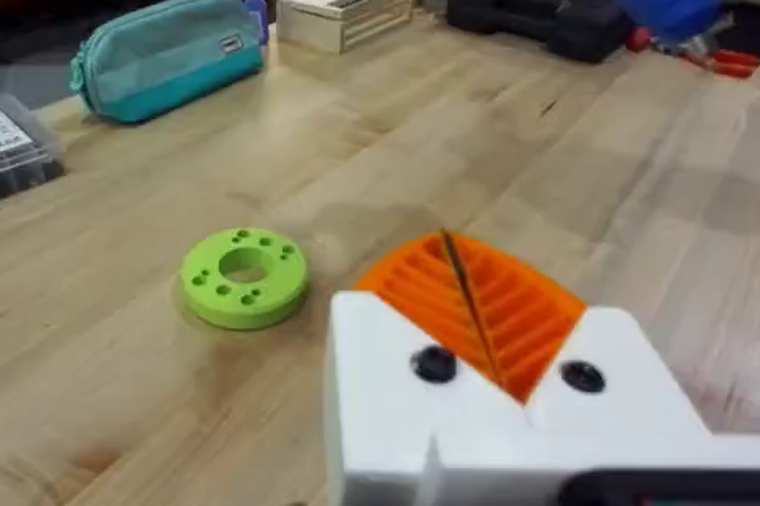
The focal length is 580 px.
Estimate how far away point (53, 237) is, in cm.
45.9
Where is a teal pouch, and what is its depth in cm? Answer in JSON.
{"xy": [172, 51], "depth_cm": 62.9}
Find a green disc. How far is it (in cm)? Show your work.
Location: (246, 265)
Opposite edges: (181, 279), (307, 279)
Size in pixels = 307 - 181 = 126 px
Actual size ≈ 8.5 cm
Distance = focal length × actual size / size in pixels = 580 × 8.5 / 126 = 39.1 cm
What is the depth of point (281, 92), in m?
0.68
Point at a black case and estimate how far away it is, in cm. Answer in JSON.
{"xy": [556, 8], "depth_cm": 77.0}
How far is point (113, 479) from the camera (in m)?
0.30
